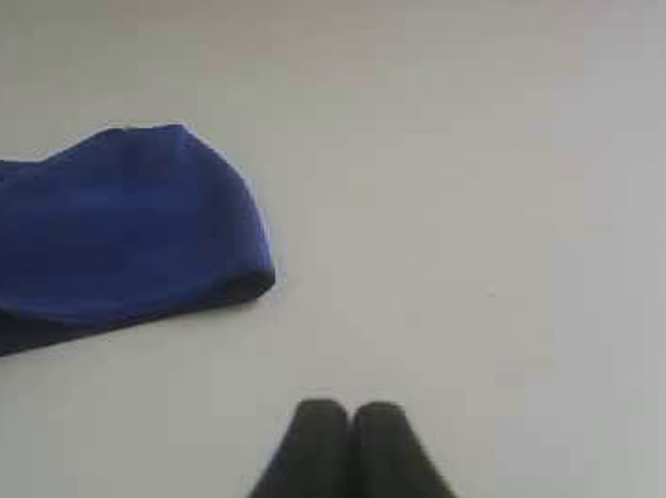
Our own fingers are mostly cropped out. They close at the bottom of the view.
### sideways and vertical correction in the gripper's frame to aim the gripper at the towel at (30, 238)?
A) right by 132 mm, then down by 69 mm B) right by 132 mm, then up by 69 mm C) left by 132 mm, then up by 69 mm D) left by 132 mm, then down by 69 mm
D

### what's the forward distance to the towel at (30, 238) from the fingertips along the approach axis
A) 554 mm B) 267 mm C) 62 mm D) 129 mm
B

